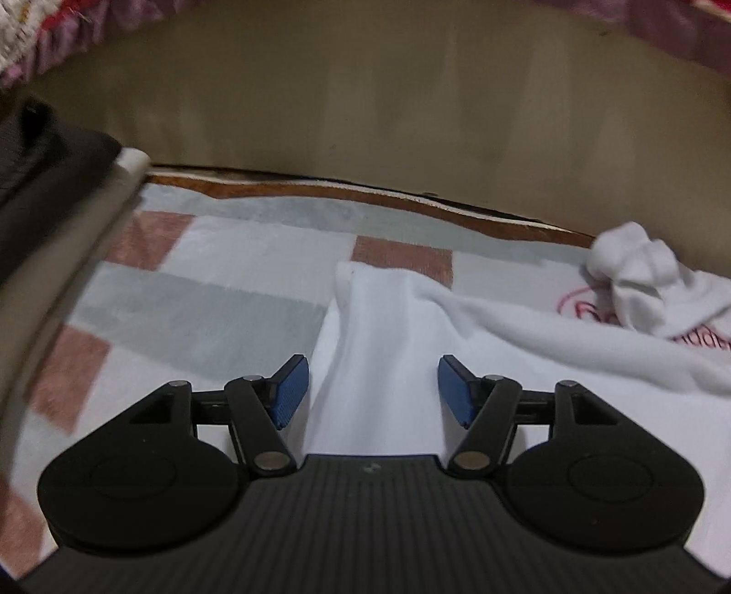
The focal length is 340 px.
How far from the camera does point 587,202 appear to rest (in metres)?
0.251

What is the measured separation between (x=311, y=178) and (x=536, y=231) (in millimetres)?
199

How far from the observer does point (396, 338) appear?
16.9cm

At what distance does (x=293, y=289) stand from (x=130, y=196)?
176mm

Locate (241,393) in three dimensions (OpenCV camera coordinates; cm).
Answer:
(-3.7, 3.1, 9.1)

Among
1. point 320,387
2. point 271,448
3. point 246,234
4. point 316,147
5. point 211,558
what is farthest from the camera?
point 316,147

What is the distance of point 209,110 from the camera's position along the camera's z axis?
0.858ft

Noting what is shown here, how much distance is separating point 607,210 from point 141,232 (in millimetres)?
398

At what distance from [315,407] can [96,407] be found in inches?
5.16

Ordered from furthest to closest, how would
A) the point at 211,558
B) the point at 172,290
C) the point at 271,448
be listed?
the point at 172,290
the point at 271,448
the point at 211,558

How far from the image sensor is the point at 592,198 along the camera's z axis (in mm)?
246

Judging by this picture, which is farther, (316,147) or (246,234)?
(316,147)

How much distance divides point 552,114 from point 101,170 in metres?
0.332

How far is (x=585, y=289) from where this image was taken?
0.217m

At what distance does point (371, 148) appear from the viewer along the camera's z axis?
10.50 inches

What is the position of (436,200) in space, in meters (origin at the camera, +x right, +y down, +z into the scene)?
(0.056, -0.072, 0.280)

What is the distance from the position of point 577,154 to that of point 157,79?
15.05 inches

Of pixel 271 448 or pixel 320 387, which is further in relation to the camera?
pixel 320 387

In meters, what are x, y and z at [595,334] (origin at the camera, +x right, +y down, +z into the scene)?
(0.133, 0.029, 0.171)

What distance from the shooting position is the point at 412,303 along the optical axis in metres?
0.182

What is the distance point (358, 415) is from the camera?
0.462ft

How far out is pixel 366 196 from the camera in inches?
10.53
